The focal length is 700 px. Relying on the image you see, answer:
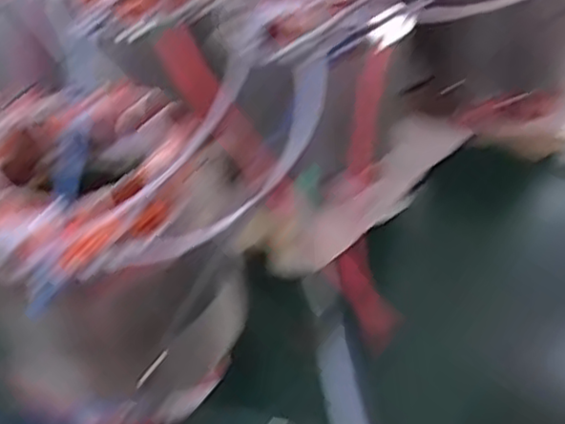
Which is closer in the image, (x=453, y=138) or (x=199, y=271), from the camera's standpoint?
(x=199, y=271)

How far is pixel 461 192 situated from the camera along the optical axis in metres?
0.652

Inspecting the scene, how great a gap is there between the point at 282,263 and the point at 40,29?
40.9 centimetres

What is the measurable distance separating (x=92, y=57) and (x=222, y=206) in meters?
0.266

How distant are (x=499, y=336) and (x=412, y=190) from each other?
14.5cm

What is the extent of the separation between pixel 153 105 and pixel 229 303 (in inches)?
5.50

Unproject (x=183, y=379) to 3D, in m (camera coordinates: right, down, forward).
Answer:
(-0.065, 0.110, 0.457)

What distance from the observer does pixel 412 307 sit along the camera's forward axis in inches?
23.44

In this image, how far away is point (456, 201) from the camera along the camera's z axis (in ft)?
2.124

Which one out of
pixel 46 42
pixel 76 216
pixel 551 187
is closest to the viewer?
pixel 76 216

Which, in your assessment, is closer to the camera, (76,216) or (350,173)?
(76,216)

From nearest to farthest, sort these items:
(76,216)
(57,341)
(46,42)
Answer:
(76,216) < (57,341) < (46,42)

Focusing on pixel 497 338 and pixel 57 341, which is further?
pixel 497 338

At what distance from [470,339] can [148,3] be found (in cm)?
39.8

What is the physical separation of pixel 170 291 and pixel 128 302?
2.4cm

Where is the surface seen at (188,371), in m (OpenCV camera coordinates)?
(-0.062, 0.105, 0.458)

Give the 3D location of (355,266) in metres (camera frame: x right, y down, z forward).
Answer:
(0.051, 0.038, 0.488)

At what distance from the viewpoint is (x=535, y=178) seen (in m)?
0.648

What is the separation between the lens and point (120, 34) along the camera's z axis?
62.2 centimetres

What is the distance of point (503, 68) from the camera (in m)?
0.712

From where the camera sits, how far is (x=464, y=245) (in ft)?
2.069

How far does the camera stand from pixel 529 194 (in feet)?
2.098

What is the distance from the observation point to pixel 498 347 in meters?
0.573
